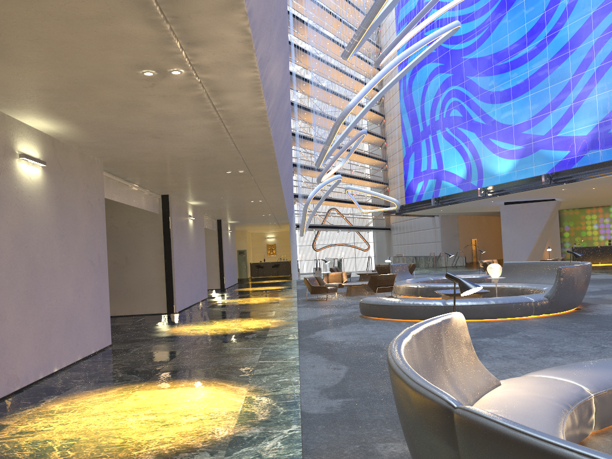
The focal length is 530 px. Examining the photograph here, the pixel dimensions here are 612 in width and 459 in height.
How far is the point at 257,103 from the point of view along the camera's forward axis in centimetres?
673

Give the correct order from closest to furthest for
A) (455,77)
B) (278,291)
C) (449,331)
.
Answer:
(449,331)
(278,291)
(455,77)

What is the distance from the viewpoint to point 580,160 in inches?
995

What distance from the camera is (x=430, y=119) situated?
37.5 meters

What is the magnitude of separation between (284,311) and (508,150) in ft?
68.9

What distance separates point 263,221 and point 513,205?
1575 cm

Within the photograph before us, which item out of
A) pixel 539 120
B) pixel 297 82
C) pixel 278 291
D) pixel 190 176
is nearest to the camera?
pixel 190 176

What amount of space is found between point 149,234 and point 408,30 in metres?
13.2

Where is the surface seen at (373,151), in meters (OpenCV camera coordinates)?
(7.38, -10.46, 57.66)

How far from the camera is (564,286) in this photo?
1066 centimetres

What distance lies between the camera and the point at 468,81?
33.1m

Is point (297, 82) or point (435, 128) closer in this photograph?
point (435, 128)

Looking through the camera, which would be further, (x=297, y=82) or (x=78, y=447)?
(x=297, y=82)

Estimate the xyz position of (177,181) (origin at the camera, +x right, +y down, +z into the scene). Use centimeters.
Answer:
(-314, -162, 1297)

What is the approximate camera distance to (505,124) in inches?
1185

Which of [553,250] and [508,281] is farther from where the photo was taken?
[553,250]

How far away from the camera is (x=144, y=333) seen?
11.3 m

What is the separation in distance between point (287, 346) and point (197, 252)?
36.0ft

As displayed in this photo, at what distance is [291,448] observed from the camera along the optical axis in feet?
13.6

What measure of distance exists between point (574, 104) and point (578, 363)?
24621 millimetres

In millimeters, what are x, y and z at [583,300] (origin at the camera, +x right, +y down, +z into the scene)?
(6820, 1310, 13013)

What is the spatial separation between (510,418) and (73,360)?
694 cm

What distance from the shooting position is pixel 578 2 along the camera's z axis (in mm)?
24986
